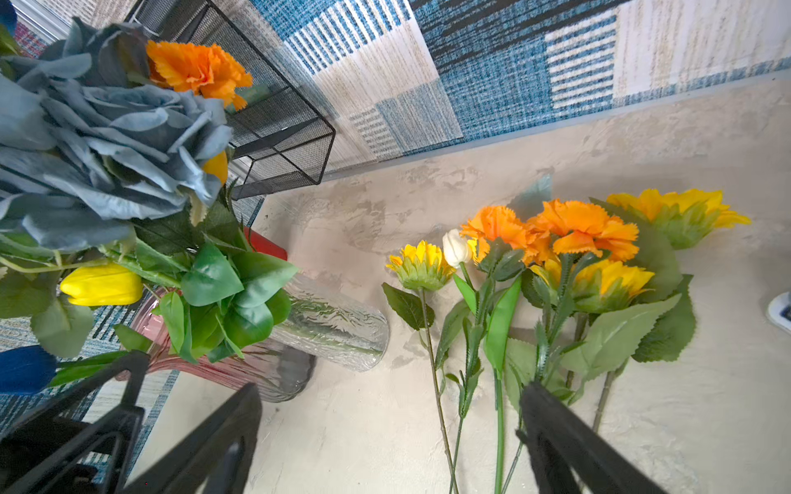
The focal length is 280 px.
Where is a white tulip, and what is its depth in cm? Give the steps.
Position in the image: (457, 249)
Endpoints: (446, 233), (463, 262)
Apparent size = sqrt((463 - 446)^2 + (262 - 233)^2) = 34 px
Real size ≈ 3.9 cm
Distance from the camera = focal length * real size / apparent size = 280 * 3.9 / 34 = 32.1 cm
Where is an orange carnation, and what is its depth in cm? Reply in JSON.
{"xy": [188, 67], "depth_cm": 20.0}
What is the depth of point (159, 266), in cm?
20.3
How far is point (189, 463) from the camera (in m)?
0.064
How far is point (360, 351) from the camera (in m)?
0.349
